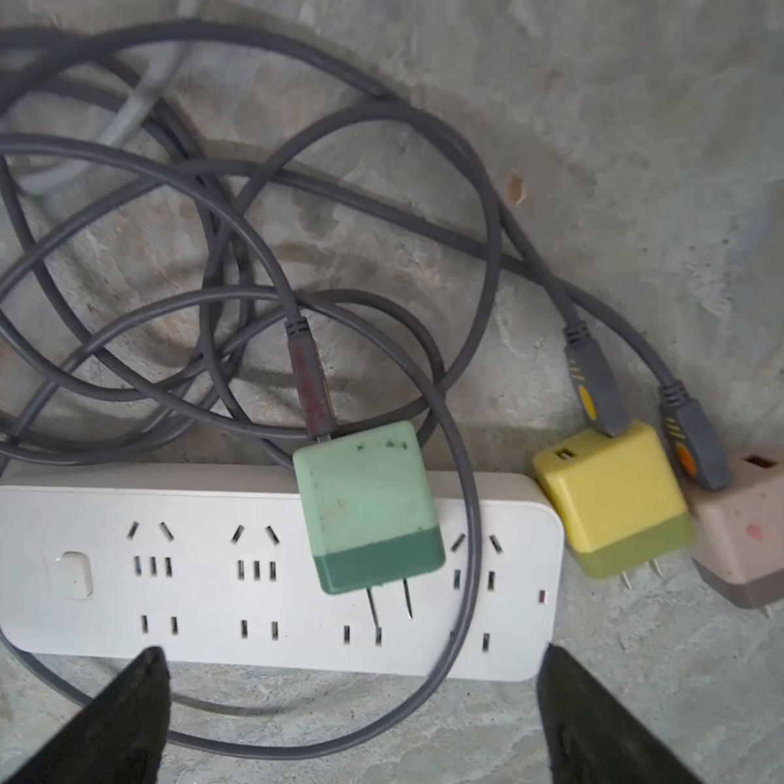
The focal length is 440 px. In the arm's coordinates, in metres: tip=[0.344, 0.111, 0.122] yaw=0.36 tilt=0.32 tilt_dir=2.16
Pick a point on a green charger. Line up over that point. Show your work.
Green charger: pixel (372, 521)
Where the gripper would land: (359, 560)
Offset right in the image ≈ 0.004 m
Offset up in the image ≈ 0.011 m
Image right, in the arm's axes = (cos(yaw), sin(yaw)) = (cos(0.36), sin(0.36)) = (0.936, 0.352)
Image up, in the arm's axes = (-sin(yaw), cos(yaw)) = (-0.352, 0.936)
Move = offset right × image right + offset up × image up = 0.004 × (0.936, 0.352) + 0.011 × (-0.352, 0.936) = (0.000, 0.012) m
Target = tip + move = (0.344, 0.111) + (0.000, 0.012) = (0.344, 0.123) m
Length of the move = √(0.000² + 0.012²) = 0.012 m
Lined up before moving (within 0.02 m)? 0.012 < 0.02, so yes
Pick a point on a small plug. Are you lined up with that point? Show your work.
Small plug: pixel (594, 379)
Where the gripper would land: (359, 560)
Offset right in the image ≈ 0.085 m
Offset up in the image ≈ 0.052 m
Image right, in the arm's axes = (cos(yaw), sin(yaw)) = (cos(0.36), sin(0.36)) = (0.936, 0.352)
Image up, in the arm's axes = (-sin(yaw), cos(yaw)) = (-0.352, 0.936)
Move = offset right × image right + offset up × image up = 0.085 × (0.936, 0.352) + 0.052 × (-0.352, 0.936) = (0.061, 0.079) m
Target = tip + move = (0.344, 0.111) + (0.061, 0.079) = (0.405, 0.190) m
Length of the move = √(0.061² + 0.079²) = 0.100 m
Lined up (within 0.02 m)? 0.100 ≥ 0.02, so no
